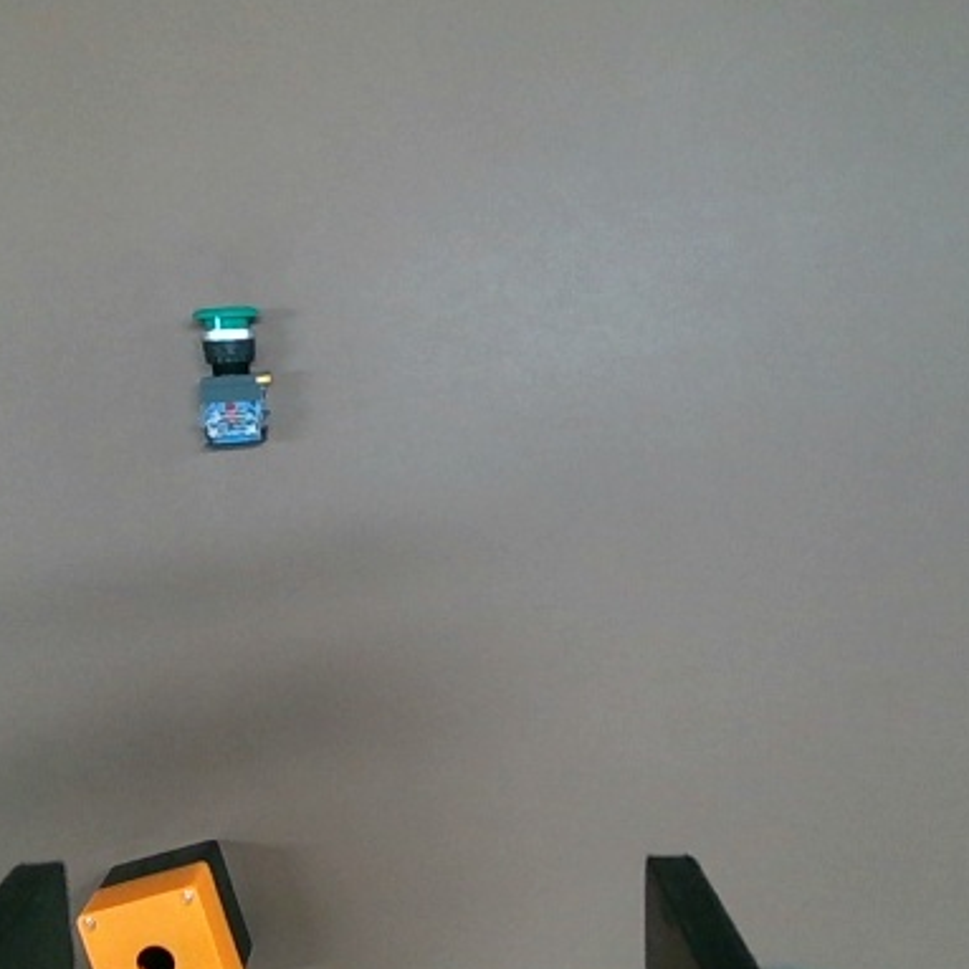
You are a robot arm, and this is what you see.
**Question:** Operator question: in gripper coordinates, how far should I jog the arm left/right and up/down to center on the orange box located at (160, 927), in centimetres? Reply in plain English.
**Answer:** The in-plane displacement from the gripper axis to the orange box located at (160, 927) amounts to 13.5 cm left and 21.4 cm down.

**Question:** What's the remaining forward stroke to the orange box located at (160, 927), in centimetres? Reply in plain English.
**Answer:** The forward offset of the orange box located at (160, 927) from the gripper's fingertips along the gripper's pointing direction is 36.6 cm.

